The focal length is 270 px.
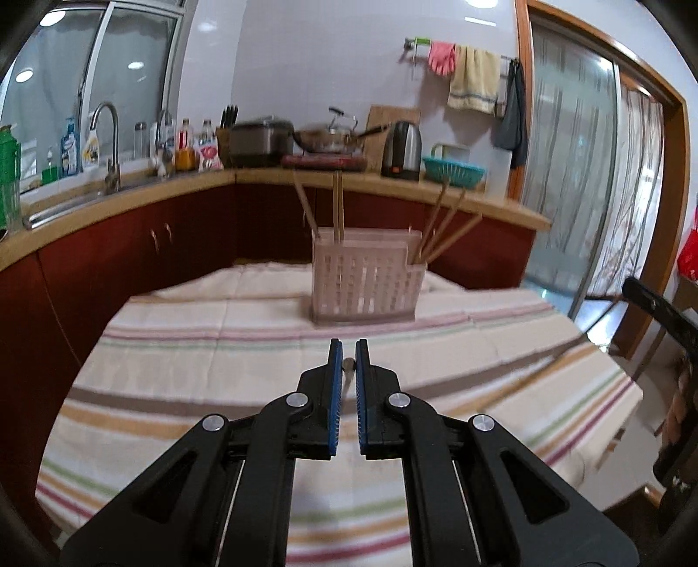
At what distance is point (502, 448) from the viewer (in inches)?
2.07

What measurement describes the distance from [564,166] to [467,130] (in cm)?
74.5

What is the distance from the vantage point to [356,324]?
443 millimetres

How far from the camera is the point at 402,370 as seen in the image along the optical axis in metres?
0.36

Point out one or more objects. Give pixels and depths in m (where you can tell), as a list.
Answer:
- pale pink slotted utensil basket (362, 279): 0.407 m
- thin metal utensil (348, 369)

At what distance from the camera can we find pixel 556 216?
4.188 ft

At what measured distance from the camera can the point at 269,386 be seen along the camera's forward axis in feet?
1.02

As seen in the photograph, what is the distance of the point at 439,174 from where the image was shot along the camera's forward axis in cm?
100.0

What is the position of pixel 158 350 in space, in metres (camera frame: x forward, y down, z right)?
(0.324, 0.106, -0.293)

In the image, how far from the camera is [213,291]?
1.696 feet

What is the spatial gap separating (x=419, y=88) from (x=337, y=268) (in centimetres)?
120.5

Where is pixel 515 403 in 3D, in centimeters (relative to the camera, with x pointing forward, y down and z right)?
(29.9, 17.3, 23.4)

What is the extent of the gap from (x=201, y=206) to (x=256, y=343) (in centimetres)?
66.4

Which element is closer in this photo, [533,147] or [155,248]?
[155,248]

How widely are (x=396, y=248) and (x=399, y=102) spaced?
1.13 m

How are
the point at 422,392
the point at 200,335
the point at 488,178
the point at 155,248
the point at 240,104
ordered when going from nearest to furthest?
1. the point at 422,392
2. the point at 200,335
3. the point at 155,248
4. the point at 488,178
5. the point at 240,104

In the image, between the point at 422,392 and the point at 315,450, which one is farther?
the point at 422,392

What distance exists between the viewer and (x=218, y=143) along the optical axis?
1085 millimetres
